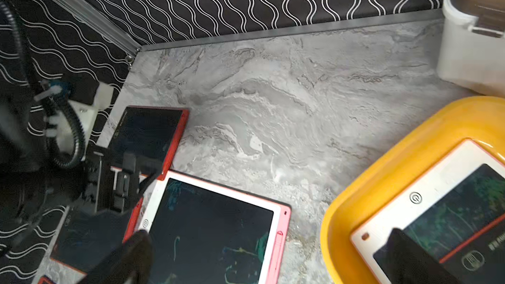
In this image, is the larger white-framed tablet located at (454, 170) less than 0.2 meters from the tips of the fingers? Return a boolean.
false

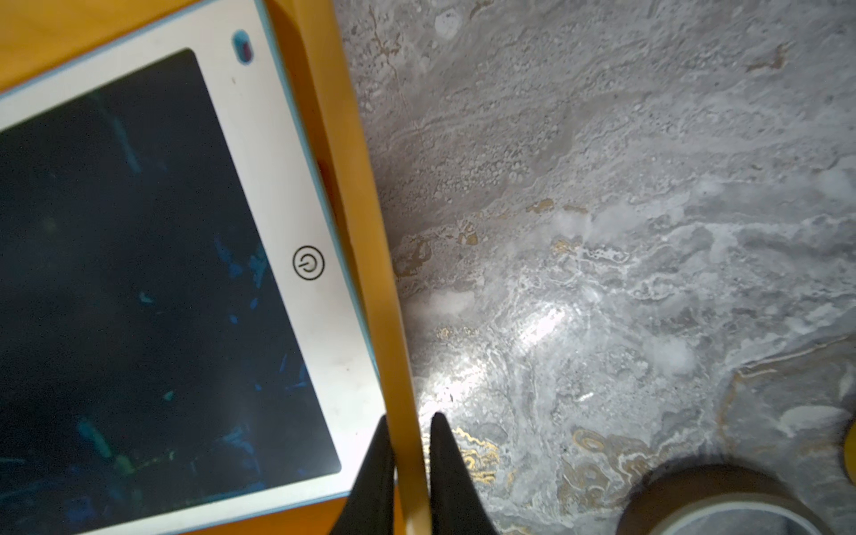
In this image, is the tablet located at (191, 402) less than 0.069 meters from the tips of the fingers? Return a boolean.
false

